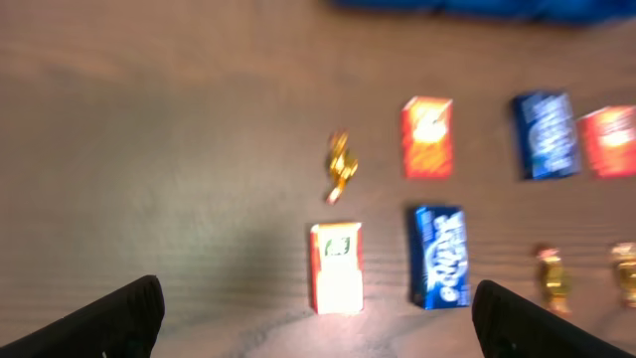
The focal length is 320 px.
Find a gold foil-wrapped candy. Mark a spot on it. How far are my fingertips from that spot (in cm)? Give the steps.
Where the fingertips would meet: pixel (311, 299), depth ≈ 9.6 cm
Gold foil-wrapped candy: pixel (343, 163), depth ≈ 26.3 cm
Ahead = object depth − fingertip depth = 26.3 − 9.6 = 16.7 cm
Right of the fingertips ≈ 2.6 cm
Down from the fingertips ≈ -4.9 cm
Total distance = √(ahead² + right² + down²) = √(16.7² + 2.6² + (-4.9)²) = 17.6 cm
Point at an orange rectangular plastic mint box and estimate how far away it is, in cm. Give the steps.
Location: (427, 144)
Edge pixels: (427, 97), (427, 177)
Span in the image = 177 − 97 = 80 px
Actual span ≈ 7.3 cm
Distance from the camera = focal length × actual span / span in the image = 320 × 7.3 / 80 = 29.2 cm
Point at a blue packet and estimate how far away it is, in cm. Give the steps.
Location: (547, 128)
Edge pixels: (540, 91), (553, 178)
Span in the image = √((553 − 540)² + (178 − 91)²) = 88 px
Actual span ≈ 7.8 cm
Distance from the camera = focal length × actual span / span in the image = 320 × 7.8 / 88 = 28.4 cm
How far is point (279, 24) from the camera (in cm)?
28.4
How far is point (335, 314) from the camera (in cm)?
24.7
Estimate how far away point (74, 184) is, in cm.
23.3
